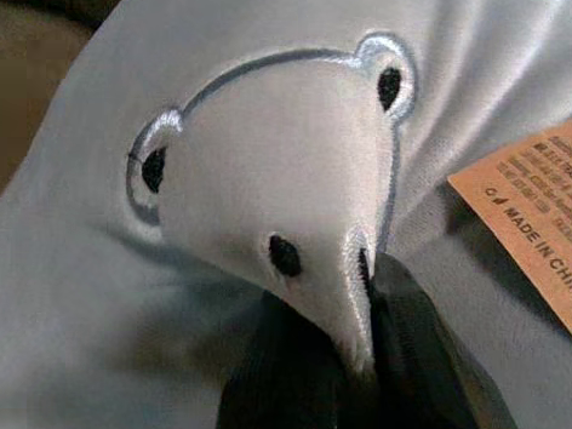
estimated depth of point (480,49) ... 109 mm
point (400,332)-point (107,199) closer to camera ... point (400,332)
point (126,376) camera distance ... 104 mm
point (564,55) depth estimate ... 114 mm
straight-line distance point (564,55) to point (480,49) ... 23 mm
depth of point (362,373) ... 65 mm
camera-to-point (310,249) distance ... 65 mm
